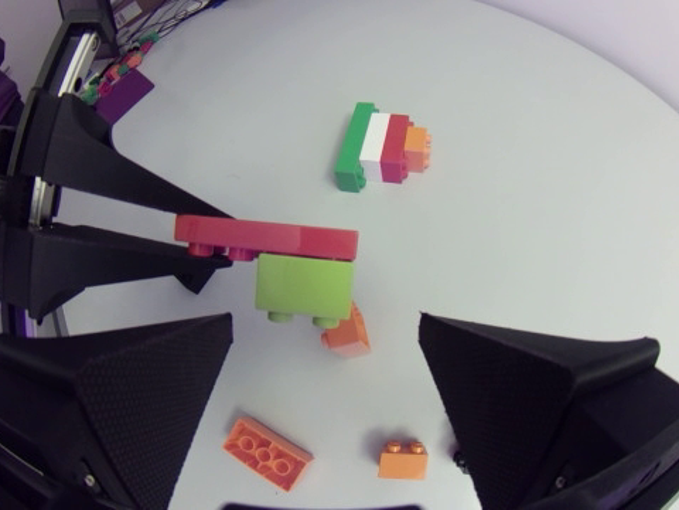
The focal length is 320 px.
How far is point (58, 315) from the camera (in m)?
0.317
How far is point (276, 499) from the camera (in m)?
0.194
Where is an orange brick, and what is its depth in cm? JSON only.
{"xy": [255, 445], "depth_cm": 20.1}
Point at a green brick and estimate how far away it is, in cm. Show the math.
Pixel: (303, 284)
Edges: (256, 286), (349, 296)
Span in pixels = √((349 − 256)² + (296 − 286)²) = 94 px
Actual span ≈ 3.0 cm
Distance = focal length × actual span ÷ span in pixels = 320 × 3.0 ÷ 94 = 10.2 cm
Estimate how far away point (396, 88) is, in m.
0.359
